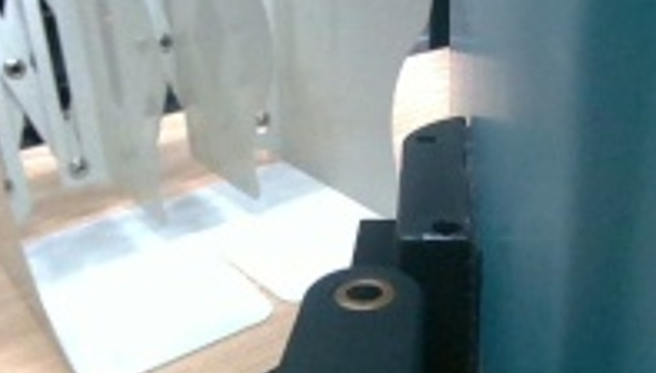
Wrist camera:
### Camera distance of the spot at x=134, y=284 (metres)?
0.360 m.

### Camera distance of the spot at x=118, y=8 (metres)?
0.362 m.

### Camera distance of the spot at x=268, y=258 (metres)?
0.375 m.

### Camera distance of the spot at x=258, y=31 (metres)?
0.343 m.

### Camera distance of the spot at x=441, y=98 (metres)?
0.576 m.

